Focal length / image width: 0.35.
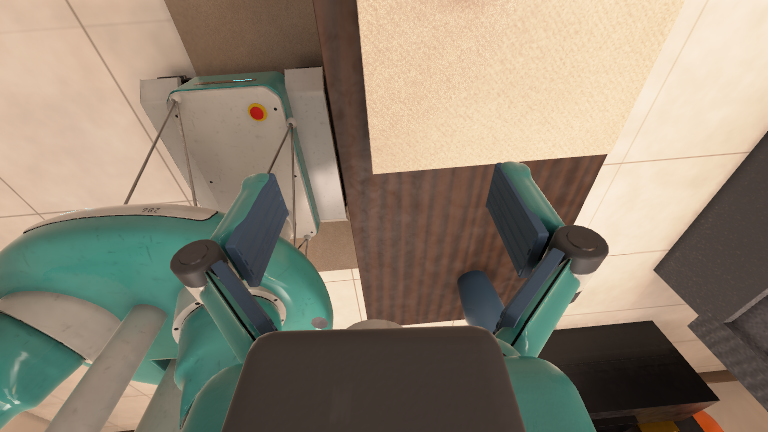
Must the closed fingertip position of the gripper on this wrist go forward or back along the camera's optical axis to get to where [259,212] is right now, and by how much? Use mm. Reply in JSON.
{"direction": "back", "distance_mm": 23}

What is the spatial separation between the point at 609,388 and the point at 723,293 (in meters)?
0.846

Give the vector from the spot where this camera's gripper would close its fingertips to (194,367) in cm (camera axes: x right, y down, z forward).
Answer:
(-23.1, 19.7, 21.9)

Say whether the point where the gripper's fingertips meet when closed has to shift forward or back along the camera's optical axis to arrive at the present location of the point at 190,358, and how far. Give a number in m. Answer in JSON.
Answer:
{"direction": "forward", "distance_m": 0.220}

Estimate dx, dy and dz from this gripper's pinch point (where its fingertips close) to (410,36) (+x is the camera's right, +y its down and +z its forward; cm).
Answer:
(3.9, -25.2, 29.3)

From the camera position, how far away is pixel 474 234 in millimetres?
815

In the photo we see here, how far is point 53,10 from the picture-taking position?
0.774 meters

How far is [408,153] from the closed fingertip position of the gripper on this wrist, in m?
0.431

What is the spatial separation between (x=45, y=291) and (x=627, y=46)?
3.145 feet

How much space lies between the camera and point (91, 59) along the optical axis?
85.0 cm

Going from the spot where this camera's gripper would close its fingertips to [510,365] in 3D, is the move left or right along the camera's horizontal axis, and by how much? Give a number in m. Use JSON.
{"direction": "right", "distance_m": 0.023}

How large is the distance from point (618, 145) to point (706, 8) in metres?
0.448

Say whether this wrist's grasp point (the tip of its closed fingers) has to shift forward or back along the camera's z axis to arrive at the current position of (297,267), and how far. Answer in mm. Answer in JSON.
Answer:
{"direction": "forward", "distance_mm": 340}

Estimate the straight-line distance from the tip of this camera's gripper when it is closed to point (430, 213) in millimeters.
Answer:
630

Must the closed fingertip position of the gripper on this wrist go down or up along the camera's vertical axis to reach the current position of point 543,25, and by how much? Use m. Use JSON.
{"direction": "up", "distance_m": 0.270}

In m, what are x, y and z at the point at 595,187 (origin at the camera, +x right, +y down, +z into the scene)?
(0.938, -0.126, 1.291)

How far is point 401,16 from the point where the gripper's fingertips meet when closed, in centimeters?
38.8

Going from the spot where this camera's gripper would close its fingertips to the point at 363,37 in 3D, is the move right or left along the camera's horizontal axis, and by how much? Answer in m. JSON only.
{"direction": "left", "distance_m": 0.030}

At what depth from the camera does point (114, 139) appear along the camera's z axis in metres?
1.004

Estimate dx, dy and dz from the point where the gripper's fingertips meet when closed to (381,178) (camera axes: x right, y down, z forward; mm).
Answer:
(-6, -74, 540)
